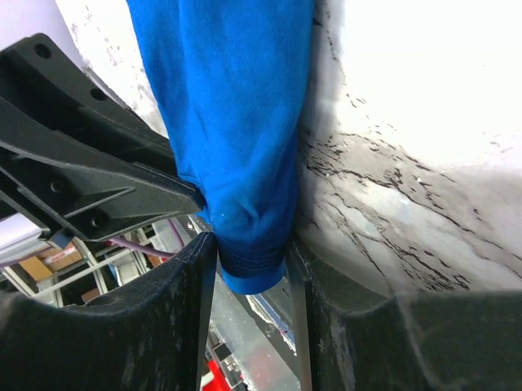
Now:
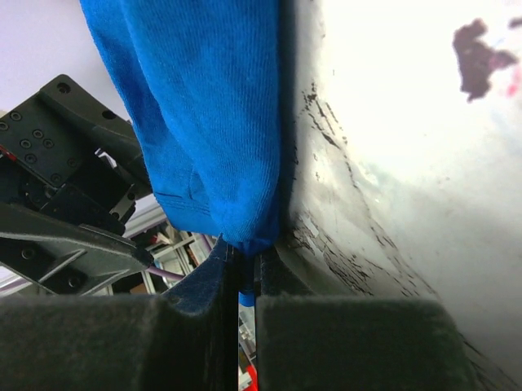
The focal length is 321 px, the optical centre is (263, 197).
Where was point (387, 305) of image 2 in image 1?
on the gripper
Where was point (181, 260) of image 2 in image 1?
[138, 263]
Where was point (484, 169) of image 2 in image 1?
out of view
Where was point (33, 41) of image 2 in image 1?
out of view
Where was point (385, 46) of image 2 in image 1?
out of view
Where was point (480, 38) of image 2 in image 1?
out of view
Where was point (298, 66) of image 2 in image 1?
out of view
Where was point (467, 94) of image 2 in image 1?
out of view
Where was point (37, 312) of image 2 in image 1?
on the gripper
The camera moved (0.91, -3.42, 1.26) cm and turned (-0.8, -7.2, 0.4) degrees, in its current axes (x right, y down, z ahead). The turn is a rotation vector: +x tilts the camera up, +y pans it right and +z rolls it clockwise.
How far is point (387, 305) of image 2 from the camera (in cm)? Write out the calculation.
Same point in image 1: it moves with the camera, so can't triangulate
Depth ~ 3.2 cm
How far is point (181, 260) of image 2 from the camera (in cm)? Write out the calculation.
Same point in image 1: (138, 263)
Lens distortion: small
With the camera's turn undone = (138, 263) rotated by (0.8, 7.2, -0.4) degrees = (183, 257)
Shift in y = 257 - 260 = -3 px, too small to triangulate
Depth ~ 284.1 cm
